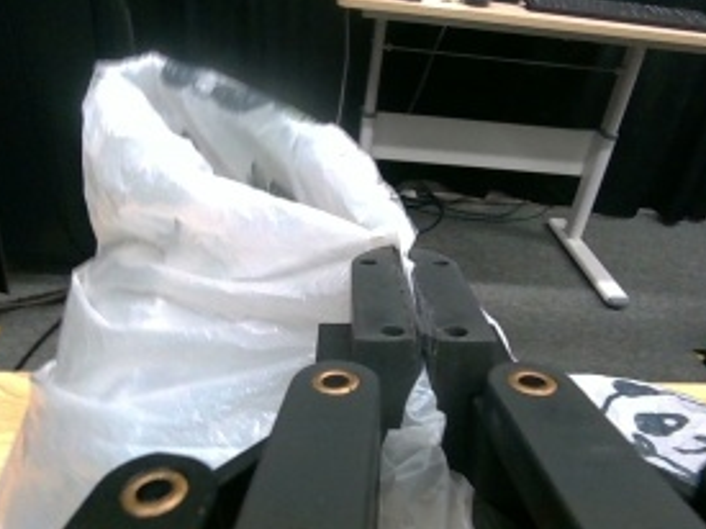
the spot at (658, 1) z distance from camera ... 1.70 m
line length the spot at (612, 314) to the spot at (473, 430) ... 1.65 m
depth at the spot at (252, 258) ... 0.13 m
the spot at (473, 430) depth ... 0.08 m
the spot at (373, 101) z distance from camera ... 1.55 m
